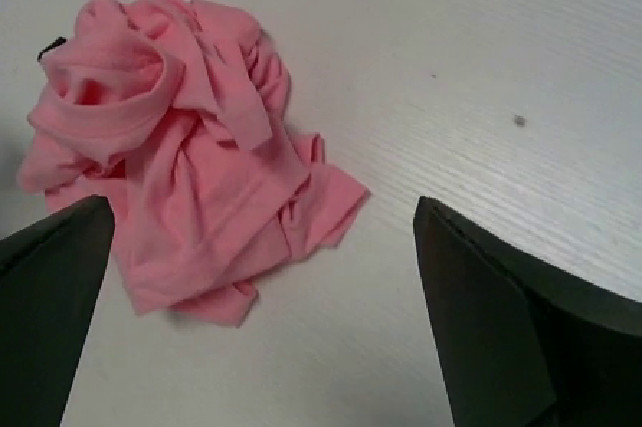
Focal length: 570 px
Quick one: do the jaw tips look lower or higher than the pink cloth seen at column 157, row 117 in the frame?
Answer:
In the frame, the jaw tips appear lower than the pink cloth seen at column 157, row 117.
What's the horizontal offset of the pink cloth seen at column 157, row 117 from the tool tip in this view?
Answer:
Probably 2.5 in left.
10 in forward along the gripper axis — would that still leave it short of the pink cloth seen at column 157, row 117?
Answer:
no
